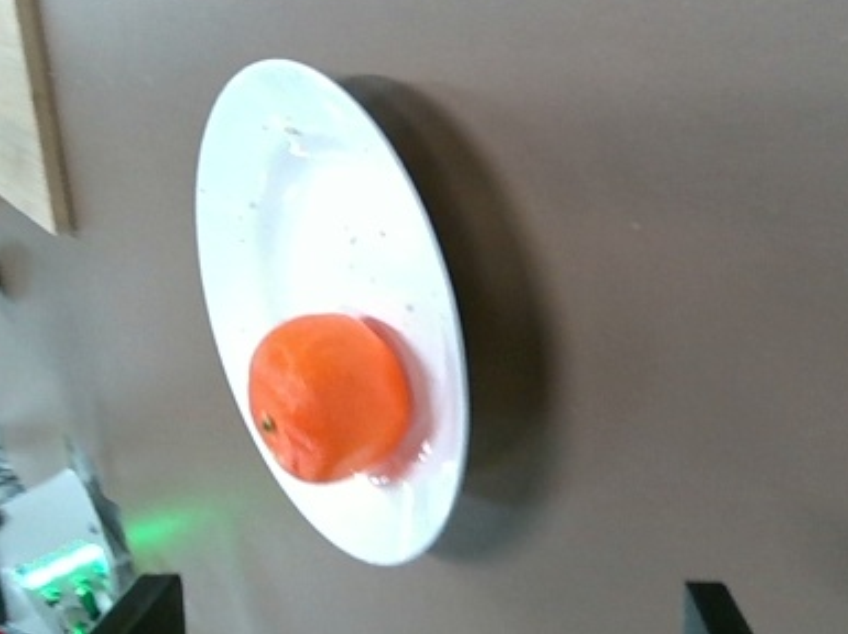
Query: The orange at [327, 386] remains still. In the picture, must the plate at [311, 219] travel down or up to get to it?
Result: Down.
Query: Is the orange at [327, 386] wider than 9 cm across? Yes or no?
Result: No.
